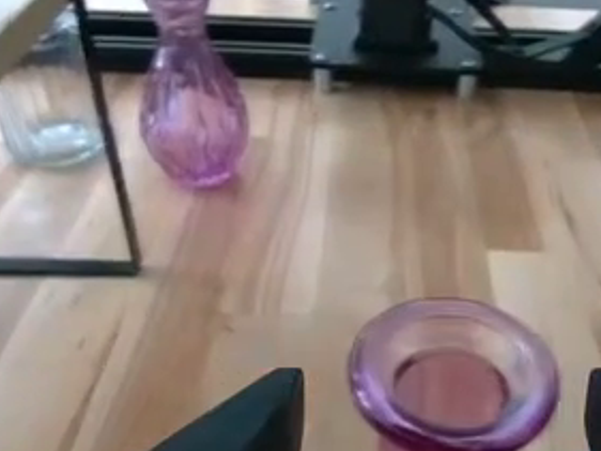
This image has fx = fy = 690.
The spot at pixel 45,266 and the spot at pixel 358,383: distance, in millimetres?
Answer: 291 millimetres
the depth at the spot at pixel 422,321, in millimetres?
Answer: 118 millimetres
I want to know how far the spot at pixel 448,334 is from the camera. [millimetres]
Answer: 116 millimetres
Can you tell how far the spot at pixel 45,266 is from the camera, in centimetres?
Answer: 36.5 centimetres
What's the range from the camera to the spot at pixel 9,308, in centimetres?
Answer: 34.1 centimetres
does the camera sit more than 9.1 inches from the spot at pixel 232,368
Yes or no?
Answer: Yes
